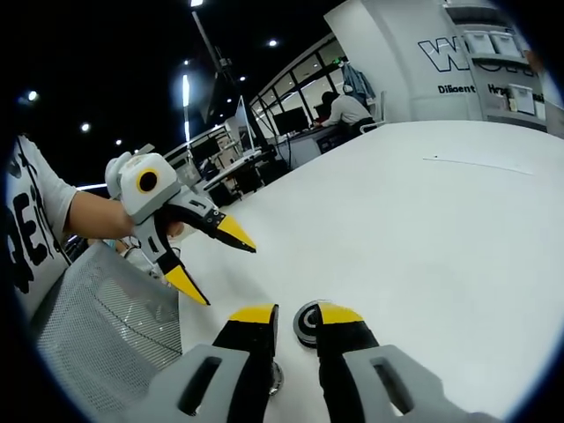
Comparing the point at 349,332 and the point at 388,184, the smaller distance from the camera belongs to the point at 349,332.
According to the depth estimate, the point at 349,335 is 6.8 cm from the camera.
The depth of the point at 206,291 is 25.7 cm.
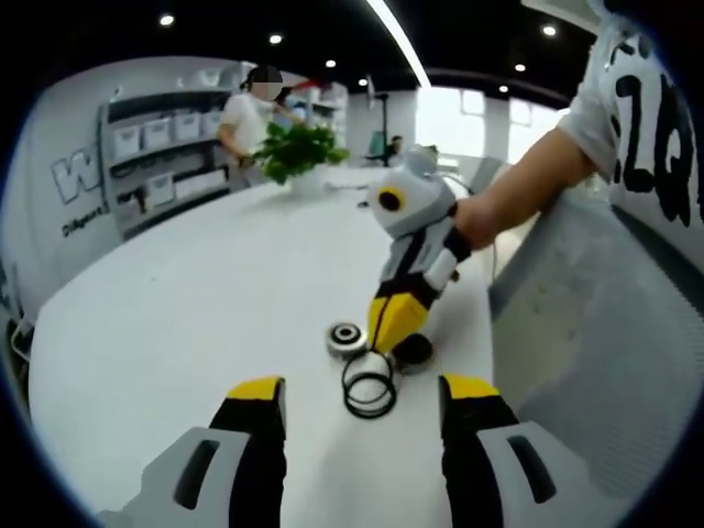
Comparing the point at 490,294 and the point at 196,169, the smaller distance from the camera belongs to the point at 490,294.
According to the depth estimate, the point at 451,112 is 357.8 cm from the camera.
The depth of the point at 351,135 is 412.3 cm.
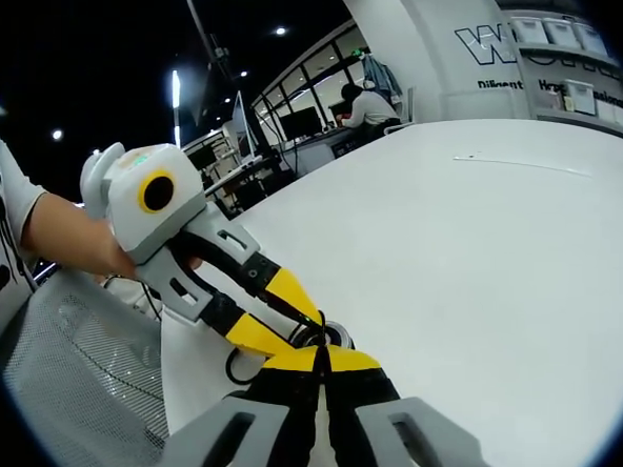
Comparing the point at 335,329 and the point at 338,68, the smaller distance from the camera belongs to the point at 335,329.
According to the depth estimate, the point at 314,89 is 344.9 cm from the camera.
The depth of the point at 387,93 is 185.1 cm.
